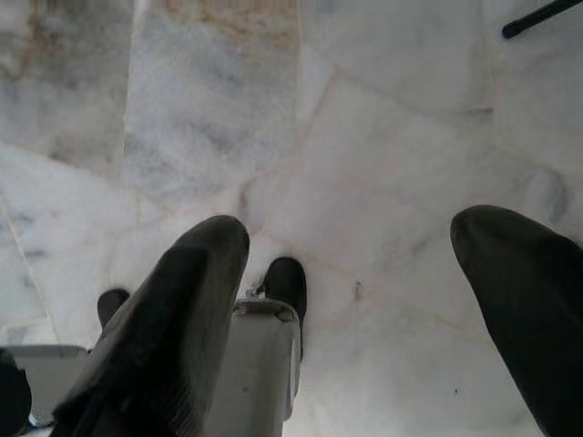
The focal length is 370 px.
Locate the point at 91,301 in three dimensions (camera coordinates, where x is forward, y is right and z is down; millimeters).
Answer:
(658, -358, 152)

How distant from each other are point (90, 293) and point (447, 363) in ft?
2.085

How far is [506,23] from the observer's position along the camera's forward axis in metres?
0.624

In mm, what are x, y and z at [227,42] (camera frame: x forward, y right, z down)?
(655, -114, -313)

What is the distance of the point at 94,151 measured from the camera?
0.666 meters

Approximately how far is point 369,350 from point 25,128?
0.741m

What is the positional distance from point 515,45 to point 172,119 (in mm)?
608

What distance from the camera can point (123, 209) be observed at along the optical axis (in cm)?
66.0

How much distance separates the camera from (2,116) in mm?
682

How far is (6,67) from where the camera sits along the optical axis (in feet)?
2.245

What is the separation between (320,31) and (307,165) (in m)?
0.238

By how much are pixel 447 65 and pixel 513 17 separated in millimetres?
136

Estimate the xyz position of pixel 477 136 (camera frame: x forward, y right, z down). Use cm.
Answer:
(62.3, 31.8, -13.8)

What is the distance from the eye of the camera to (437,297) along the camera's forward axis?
24.49 inches

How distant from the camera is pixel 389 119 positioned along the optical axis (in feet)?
2.074

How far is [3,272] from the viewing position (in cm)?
67.3

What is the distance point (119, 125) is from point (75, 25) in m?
0.210

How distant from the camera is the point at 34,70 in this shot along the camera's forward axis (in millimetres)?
680

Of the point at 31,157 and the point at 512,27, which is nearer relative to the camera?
the point at 512,27
